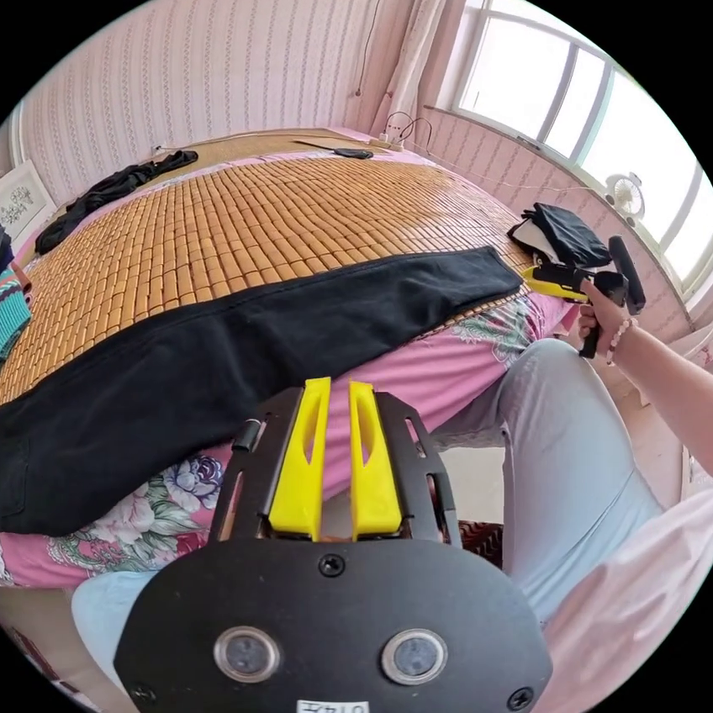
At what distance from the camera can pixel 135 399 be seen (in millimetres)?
186

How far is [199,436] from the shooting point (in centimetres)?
19.2

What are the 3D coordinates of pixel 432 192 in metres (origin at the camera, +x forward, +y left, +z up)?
(0.736, -0.284, 0.605)

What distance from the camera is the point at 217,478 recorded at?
187mm

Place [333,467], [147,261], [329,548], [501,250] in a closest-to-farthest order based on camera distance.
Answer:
[329,548] < [333,467] < [147,261] < [501,250]

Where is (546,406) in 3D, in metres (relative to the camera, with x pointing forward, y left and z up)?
(0.268, -0.271, -0.063)

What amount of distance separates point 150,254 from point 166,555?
1.679ft

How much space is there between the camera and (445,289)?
358 millimetres

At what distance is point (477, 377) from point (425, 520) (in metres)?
0.322

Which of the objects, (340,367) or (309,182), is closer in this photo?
(340,367)

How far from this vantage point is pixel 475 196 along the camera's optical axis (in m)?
0.871

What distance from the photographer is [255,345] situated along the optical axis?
256 millimetres

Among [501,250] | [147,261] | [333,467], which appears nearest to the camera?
[333,467]

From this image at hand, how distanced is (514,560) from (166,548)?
380 mm

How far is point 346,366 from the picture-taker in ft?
0.872

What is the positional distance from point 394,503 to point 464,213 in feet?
2.866

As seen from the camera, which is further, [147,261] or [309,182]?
[309,182]

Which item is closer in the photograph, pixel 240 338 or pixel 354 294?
pixel 240 338

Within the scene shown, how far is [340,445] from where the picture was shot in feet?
0.771

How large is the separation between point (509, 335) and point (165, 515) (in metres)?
0.572

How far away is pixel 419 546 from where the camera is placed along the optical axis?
0.046 m

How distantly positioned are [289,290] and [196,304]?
0.132 meters

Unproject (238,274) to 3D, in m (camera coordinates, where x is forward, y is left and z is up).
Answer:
(0.332, 0.182, 0.132)
